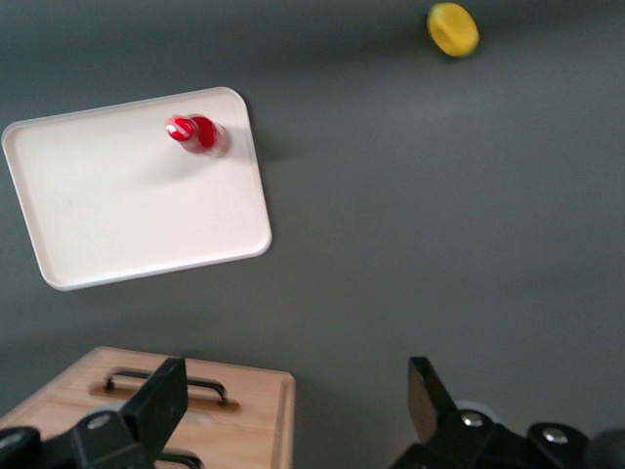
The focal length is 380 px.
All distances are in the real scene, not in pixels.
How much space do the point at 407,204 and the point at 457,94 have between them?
19.4 cm

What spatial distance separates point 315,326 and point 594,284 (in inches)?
19.82

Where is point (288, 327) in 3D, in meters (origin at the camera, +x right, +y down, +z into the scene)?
(-0.049, 0.159, 0.645)

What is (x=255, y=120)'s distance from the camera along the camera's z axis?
59.2cm

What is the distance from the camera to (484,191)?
63.0cm

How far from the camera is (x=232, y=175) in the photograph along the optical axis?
600 mm

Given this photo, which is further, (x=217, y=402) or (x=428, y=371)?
(x=217, y=402)

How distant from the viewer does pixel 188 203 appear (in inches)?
23.72

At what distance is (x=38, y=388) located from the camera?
0.632 metres

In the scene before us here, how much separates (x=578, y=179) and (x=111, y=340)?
83.9 cm

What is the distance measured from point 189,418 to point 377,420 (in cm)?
35.1

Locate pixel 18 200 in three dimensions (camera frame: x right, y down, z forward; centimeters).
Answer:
(-47.0, -5.4, 58.6)

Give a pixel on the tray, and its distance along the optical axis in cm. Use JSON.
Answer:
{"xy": [127, 205], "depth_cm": 59.8}

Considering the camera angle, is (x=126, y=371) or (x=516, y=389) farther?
(x=516, y=389)

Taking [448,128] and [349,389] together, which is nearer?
[448,128]

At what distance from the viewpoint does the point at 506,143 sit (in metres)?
0.620

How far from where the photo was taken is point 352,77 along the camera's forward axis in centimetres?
59.1

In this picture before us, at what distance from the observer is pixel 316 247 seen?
0.627 metres
